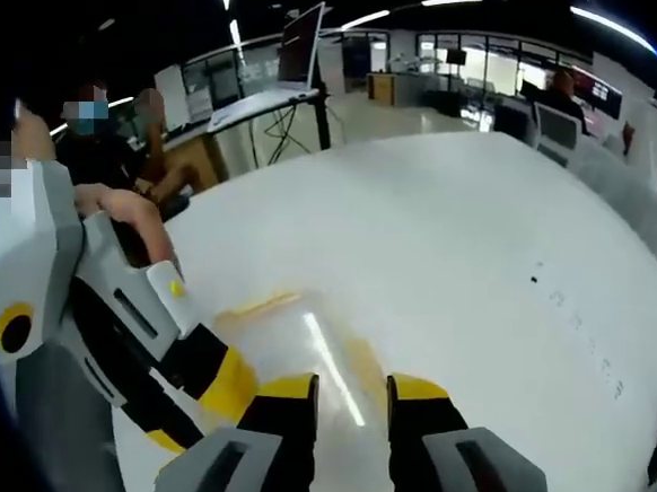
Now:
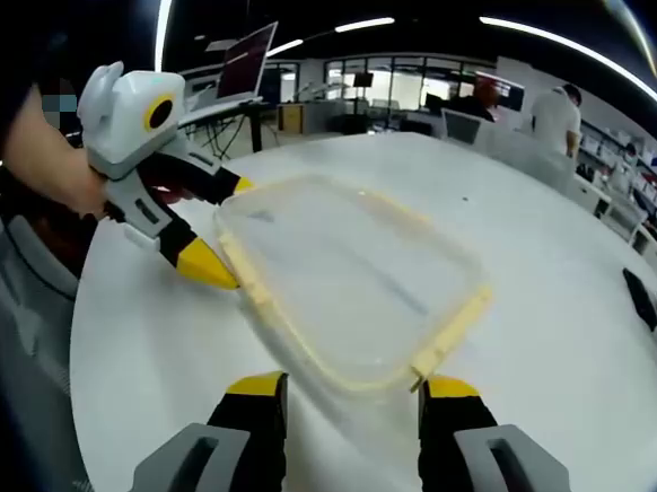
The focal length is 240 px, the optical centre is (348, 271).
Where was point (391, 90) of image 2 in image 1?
[485, 71]
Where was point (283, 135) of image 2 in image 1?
[374, 106]
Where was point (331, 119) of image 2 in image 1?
[424, 93]
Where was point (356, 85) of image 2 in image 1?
[449, 61]
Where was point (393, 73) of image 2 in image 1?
[488, 53]
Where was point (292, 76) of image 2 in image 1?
[383, 45]
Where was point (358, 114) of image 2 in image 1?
[452, 92]
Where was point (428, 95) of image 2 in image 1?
[524, 81]
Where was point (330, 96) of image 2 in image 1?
[423, 69]
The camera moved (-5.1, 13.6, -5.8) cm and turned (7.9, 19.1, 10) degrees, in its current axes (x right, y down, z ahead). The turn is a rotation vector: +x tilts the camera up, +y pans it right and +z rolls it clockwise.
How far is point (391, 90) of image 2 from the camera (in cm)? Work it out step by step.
Same point in image 1: (485, 71)
Lens distortion: too large to triangulate
Depth by eye ≈ 407.6 cm
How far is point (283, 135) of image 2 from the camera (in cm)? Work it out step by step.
Same point in image 1: (374, 106)
Lens distortion: too large to triangulate
Depth by eye ≈ 420.9 cm
